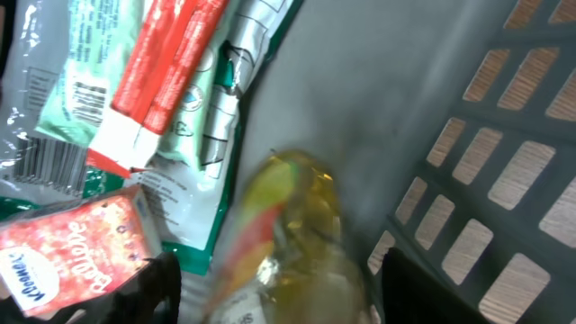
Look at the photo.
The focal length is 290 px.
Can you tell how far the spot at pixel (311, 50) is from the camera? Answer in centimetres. 15.7 centimetres.
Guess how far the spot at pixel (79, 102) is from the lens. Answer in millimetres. 132 millimetres.
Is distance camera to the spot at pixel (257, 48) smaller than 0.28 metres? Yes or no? Yes.
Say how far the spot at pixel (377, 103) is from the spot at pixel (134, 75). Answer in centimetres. 12.3 centimetres.
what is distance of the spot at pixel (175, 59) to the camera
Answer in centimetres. 12.5 centimetres.
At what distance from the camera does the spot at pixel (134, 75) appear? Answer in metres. 0.126 metres.
